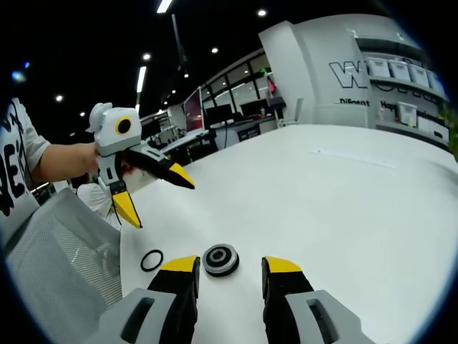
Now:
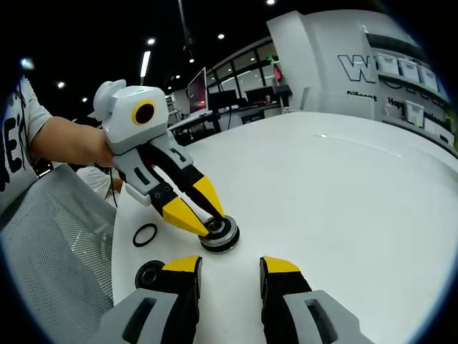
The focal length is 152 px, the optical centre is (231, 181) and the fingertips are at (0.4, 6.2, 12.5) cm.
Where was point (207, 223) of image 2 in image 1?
[209, 252]
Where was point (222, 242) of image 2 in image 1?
[223, 269]
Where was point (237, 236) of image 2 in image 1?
[237, 263]
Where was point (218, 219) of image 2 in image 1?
[220, 248]
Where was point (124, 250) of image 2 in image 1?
[132, 274]
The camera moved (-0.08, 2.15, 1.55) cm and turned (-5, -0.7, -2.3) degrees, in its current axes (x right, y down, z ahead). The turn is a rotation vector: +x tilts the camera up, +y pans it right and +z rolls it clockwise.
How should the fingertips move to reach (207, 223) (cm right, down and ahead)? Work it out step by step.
In image 1: (209, 252)
Lens distortion: too large to triangulate
Depth by eye ≈ 15.5 cm
Right of the camera ≈ -2.5 cm
Down from the camera ≈ 4.5 cm
Offset = (right, down, depth) - fingertips = (-2.5, 4.5, 15.5) - (0.4, 6.2, 12.5) = (-2.9, -1.7, 3.0) cm
Between the fingers? no
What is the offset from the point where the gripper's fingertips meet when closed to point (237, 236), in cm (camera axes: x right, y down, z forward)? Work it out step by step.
In image 1: (237, 263)
Lens distortion: too large to triangulate
Depth by eye ≈ 14.6 cm
Right of the camera ≈ 0.7 cm
Down from the camera ≈ 5.6 cm
Offset = (right, down, depth) - fingertips = (0.7, 5.6, 14.6) - (0.4, 6.2, 12.5) = (0.3, -0.6, 2.1) cm
Between the fingers? no
